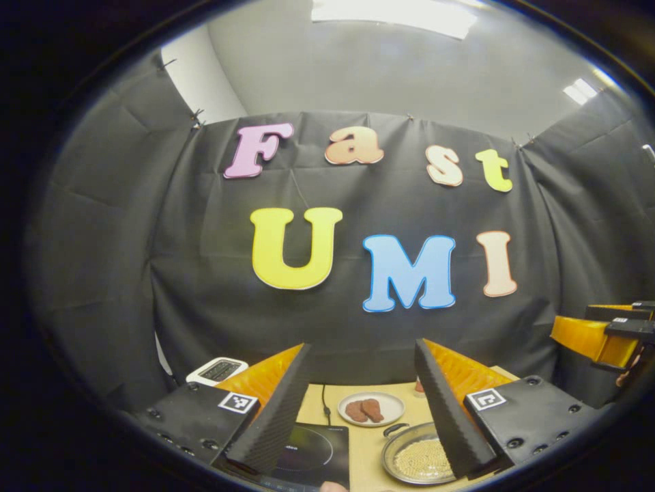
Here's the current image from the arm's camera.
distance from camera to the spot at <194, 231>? 81.3 centimeters
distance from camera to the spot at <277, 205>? 84.9 centimeters
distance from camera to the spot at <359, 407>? 50.2 centimeters
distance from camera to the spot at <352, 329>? 72.6 centimeters
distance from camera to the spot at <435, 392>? 7.6 centimeters
